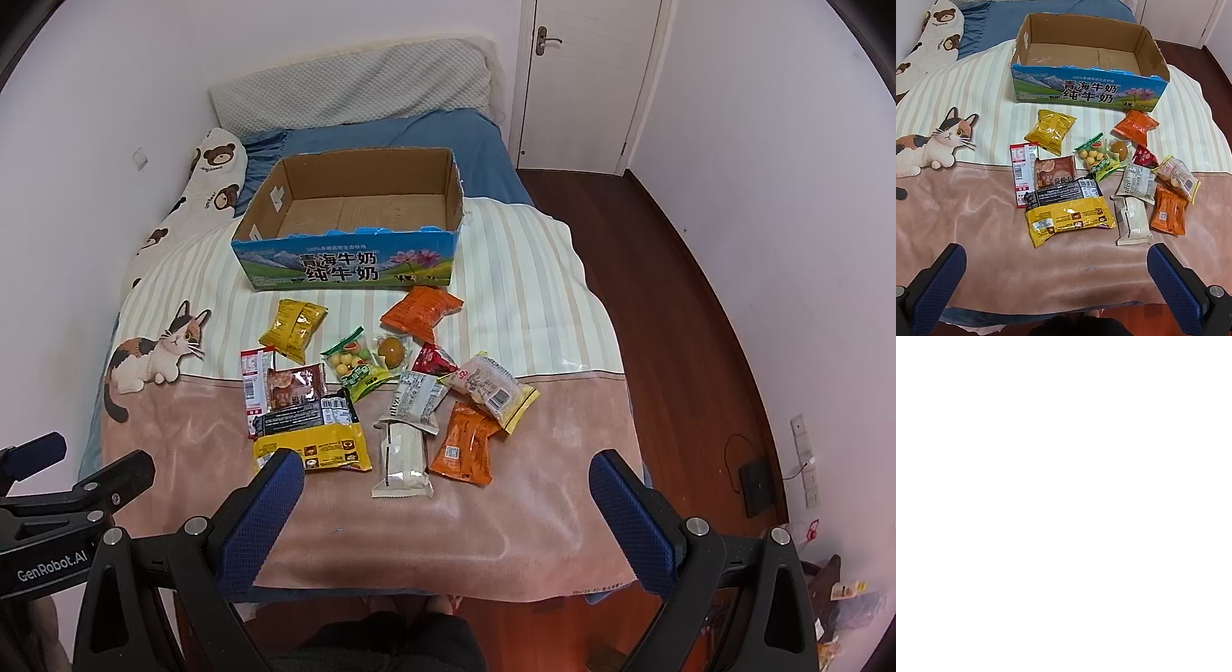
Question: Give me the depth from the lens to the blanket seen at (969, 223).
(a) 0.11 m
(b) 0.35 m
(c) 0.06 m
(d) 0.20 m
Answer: b

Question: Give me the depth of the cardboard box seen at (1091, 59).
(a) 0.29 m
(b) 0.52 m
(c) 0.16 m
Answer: b

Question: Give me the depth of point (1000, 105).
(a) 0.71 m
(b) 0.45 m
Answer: b

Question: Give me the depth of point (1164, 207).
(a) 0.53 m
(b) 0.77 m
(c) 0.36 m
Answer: c

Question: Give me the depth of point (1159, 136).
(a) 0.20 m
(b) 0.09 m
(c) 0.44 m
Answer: c

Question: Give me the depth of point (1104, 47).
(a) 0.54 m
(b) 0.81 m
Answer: a

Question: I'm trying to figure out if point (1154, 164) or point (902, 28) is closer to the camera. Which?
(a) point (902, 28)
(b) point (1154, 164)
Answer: b

